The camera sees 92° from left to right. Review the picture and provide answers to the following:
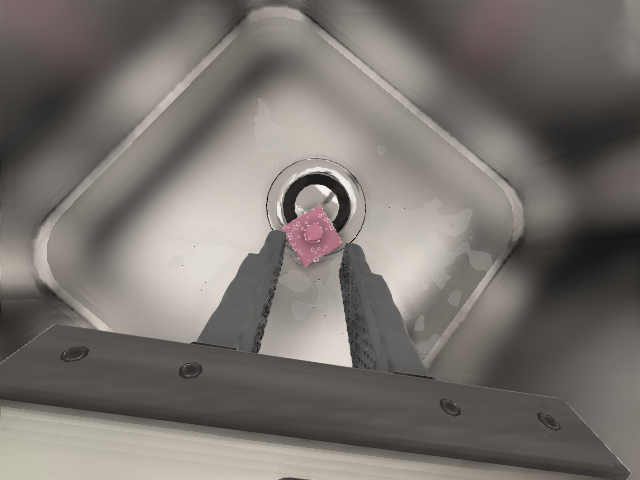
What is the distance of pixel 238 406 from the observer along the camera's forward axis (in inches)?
2.39

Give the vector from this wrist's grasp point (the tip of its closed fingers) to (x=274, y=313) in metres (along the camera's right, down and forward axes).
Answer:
(-0.035, 0.055, 0.064)

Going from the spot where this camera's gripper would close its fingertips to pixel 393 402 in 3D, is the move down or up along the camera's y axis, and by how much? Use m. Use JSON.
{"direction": "down", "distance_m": 0.027}

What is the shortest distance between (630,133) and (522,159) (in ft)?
0.242

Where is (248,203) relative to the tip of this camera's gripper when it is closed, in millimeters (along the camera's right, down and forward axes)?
(-60, -42, 71)

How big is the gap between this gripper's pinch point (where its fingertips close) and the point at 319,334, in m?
0.099

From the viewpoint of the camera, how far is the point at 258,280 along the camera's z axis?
0.132m

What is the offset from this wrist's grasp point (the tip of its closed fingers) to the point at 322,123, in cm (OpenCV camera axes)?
(0.7, -11.9, 8.4)

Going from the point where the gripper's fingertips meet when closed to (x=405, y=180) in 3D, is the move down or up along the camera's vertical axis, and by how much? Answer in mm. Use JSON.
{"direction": "up", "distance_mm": 66}

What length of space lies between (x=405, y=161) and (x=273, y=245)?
0.180m

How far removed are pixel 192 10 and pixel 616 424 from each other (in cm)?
36.9

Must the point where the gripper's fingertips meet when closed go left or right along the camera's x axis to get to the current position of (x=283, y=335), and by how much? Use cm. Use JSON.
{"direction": "left", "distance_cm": 2.7}

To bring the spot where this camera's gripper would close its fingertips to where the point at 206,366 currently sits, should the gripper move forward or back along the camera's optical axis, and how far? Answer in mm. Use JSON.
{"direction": "back", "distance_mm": 139}

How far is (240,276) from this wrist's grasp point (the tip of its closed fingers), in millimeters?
81

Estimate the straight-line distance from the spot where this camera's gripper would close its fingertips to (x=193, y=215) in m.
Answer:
0.130

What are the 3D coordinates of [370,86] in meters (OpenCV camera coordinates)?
(0.049, -0.148, 0.300)

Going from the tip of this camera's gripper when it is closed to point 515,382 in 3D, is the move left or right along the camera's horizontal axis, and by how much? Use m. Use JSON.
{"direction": "right", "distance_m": 0.128}

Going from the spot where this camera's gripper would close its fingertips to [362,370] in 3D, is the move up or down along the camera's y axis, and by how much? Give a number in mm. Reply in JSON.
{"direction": "down", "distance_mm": 23}

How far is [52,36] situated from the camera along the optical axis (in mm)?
182

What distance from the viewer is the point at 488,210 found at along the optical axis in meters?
0.297
